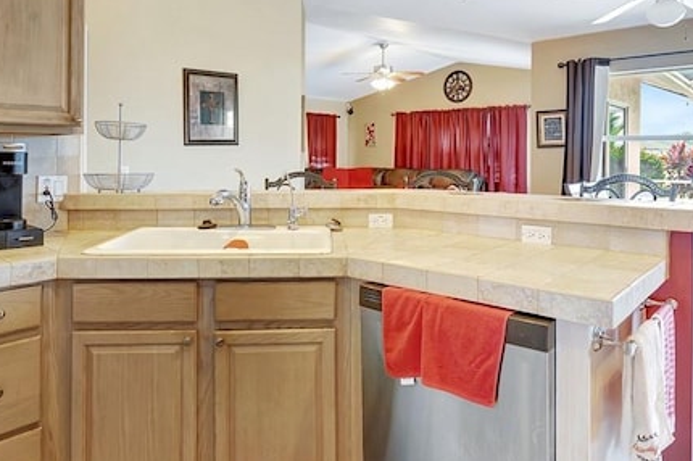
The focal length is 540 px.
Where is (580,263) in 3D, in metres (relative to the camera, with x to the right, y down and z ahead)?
(0.67, 0.09, 1.52)

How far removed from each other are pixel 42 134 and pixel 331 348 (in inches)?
55.7

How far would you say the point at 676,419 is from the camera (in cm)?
162

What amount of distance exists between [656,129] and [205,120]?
423 centimetres

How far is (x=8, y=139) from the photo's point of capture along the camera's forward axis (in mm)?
2245

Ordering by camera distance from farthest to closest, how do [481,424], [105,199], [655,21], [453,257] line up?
[655,21]
[105,199]
[453,257]
[481,424]

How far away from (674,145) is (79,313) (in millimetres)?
5142

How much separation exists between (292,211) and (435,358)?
40.9 inches

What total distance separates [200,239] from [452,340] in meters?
1.24

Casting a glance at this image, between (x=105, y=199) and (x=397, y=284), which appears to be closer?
(x=397, y=284)

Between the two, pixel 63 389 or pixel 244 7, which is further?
pixel 244 7

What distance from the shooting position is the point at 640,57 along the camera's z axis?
195 inches

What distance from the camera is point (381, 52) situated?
7.65 meters

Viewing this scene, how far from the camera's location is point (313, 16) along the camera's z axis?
557 cm

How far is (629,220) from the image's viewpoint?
161 cm

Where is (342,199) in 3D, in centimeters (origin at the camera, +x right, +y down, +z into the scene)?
(-2, -14, 232)

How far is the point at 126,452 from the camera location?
1.74 metres

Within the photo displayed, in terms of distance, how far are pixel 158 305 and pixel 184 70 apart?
2.81m

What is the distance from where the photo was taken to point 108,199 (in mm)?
2315

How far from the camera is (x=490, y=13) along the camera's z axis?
4.79m

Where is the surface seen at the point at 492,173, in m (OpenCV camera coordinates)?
(2.31, -0.91, 8.36)

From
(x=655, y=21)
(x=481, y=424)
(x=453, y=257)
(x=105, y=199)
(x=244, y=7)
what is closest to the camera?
(x=481, y=424)

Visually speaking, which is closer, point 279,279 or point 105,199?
point 279,279
